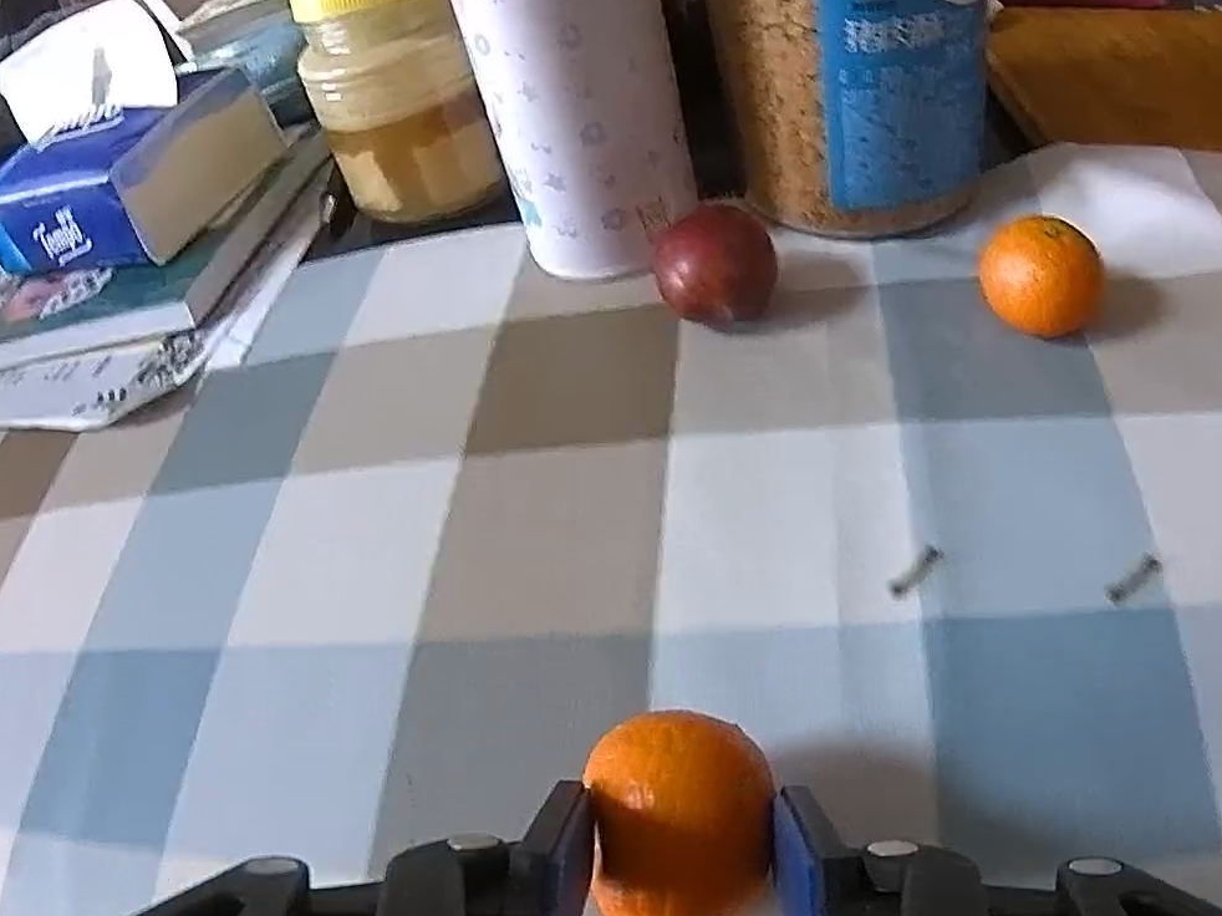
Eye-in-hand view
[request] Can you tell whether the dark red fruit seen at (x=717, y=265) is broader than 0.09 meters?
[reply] no
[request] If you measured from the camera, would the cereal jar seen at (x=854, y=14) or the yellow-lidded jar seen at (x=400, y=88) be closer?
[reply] The cereal jar is in front.
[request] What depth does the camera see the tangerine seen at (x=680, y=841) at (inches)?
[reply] About 5.3 inches from the camera.
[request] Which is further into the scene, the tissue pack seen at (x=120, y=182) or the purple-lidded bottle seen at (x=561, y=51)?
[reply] Farther: the tissue pack
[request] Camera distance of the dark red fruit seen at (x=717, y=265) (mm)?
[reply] Approximately 263 millimeters.
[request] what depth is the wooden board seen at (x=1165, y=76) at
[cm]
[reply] 32.2 centimeters or so.
